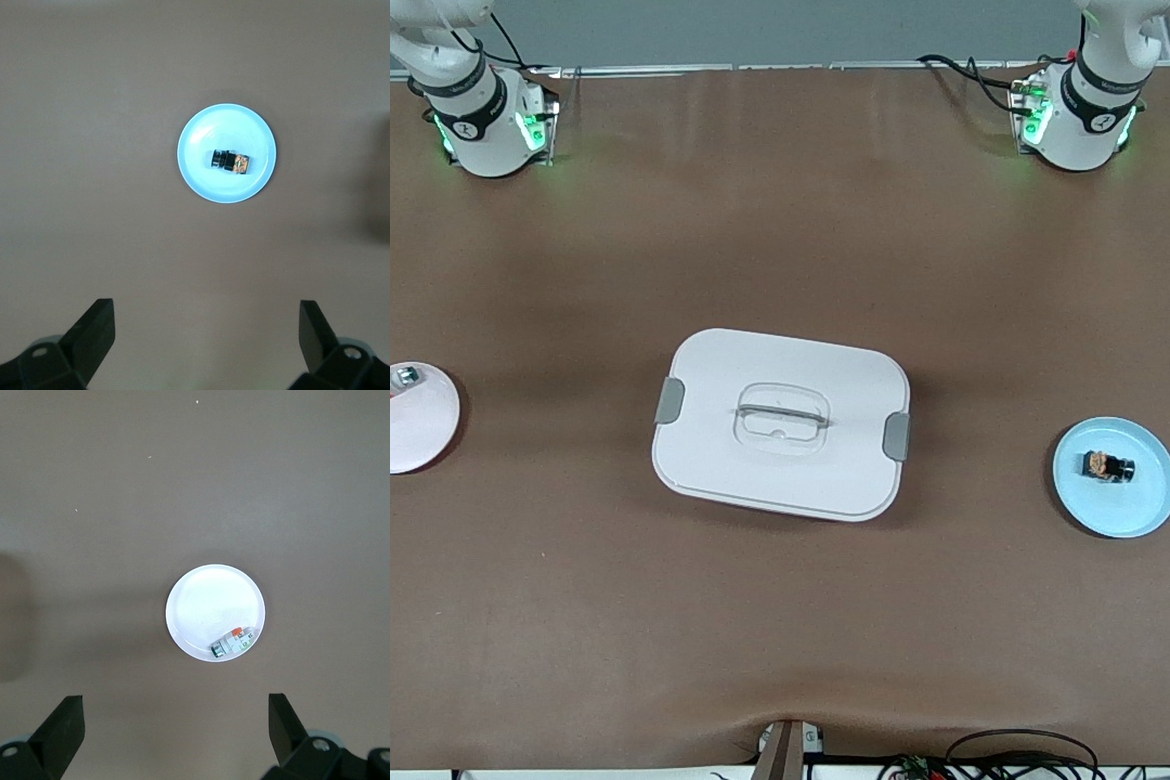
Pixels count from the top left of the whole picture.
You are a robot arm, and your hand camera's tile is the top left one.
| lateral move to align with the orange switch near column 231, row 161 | 0.7 in right |
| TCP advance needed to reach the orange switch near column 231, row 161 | 17.1 in |
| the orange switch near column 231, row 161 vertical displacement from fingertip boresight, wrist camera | 3.7 in up |
